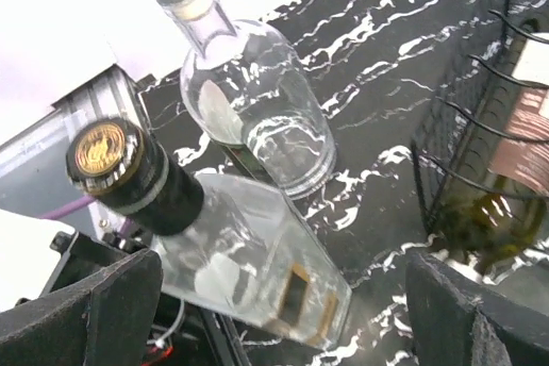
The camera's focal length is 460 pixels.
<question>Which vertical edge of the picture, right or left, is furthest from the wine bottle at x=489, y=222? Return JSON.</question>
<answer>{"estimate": "left"}</answer>
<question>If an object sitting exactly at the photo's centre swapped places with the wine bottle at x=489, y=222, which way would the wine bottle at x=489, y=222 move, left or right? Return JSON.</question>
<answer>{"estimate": "left"}</answer>
